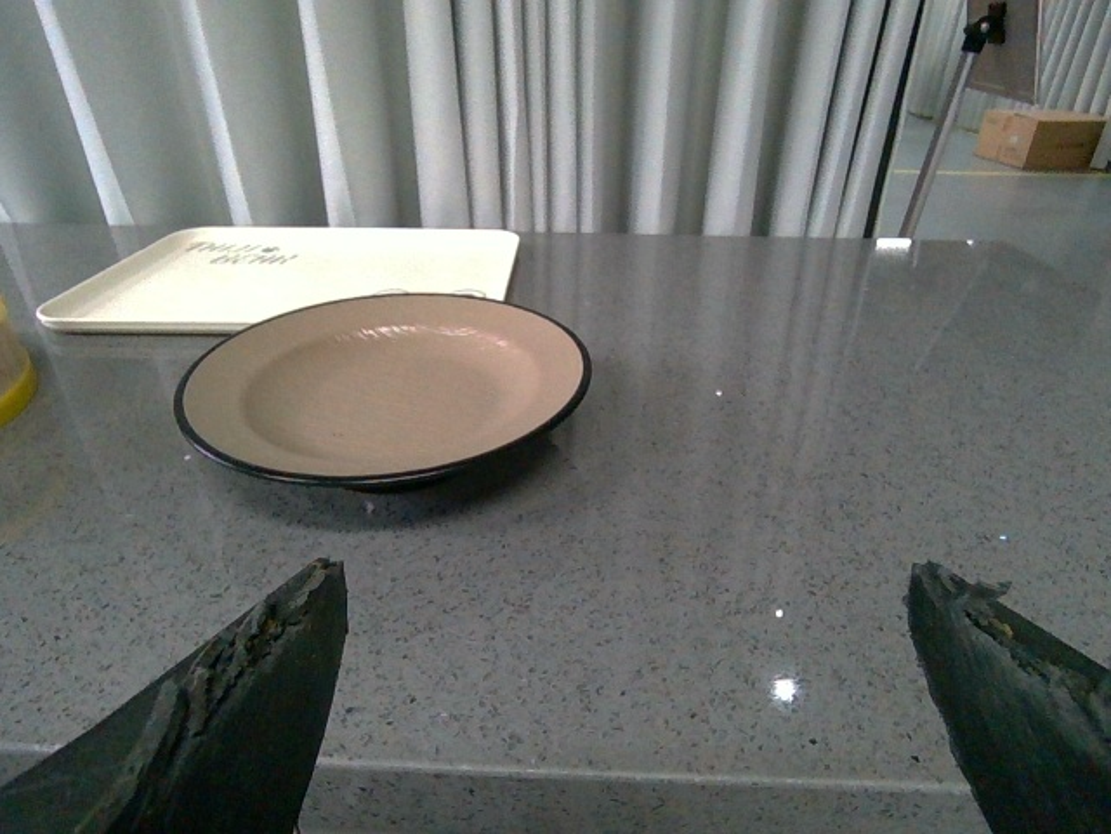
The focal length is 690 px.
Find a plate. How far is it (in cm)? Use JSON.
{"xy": [379, 390], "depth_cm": 42.2}
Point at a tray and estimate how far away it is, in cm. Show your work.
Location: (221, 278)
Endpoints: (87, 280), (507, 280)
Apparent size = 507 − 87 = 420 px
True size ≈ 37.7 cm
Depth = focal length × true size ÷ apparent size = 690 × 37.7 ÷ 420 = 61.9 cm
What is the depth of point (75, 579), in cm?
30.9
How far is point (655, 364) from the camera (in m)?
0.503
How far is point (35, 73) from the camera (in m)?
0.761
